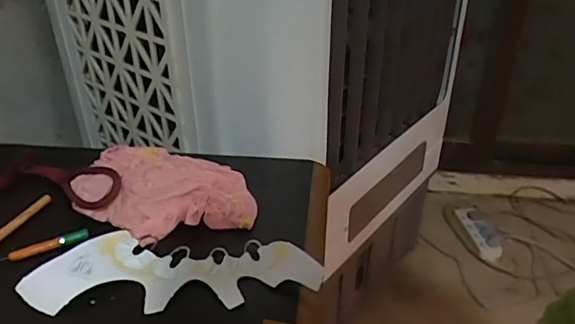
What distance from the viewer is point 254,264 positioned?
43.6cm

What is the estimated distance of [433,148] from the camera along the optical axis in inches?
47.38

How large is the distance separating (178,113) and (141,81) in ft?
0.242

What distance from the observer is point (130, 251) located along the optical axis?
0.442 m

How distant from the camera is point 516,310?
1.253 m

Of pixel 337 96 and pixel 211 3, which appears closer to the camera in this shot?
pixel 211 3

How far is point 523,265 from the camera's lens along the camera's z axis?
1337 mm

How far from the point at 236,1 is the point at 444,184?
108.6cm

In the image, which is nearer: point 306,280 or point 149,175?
point 306,280

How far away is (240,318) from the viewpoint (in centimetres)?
39.7

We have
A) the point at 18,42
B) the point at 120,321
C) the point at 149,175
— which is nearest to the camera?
the point at 120,321

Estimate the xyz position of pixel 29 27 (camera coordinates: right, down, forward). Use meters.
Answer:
(-0.439, -0.230, 0.859)

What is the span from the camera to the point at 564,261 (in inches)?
52.65

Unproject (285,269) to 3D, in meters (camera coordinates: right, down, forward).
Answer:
(-0.001, 0.090, 0.421)

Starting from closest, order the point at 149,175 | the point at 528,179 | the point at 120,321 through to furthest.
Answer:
the point at 120,321 → the point at 149,175 → the point at 528,179

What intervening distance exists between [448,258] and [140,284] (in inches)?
41.90

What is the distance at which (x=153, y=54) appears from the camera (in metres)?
0.690

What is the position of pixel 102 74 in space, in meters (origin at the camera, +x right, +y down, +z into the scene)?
(-0.292, -0.138, 0.795)

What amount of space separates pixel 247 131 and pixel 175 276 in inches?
13.62

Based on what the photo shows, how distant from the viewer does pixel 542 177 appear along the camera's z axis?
1427 millimetres

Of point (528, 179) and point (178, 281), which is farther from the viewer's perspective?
point (528, 179)

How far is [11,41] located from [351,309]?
2.846 ft

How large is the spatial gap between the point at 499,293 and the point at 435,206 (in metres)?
0.297
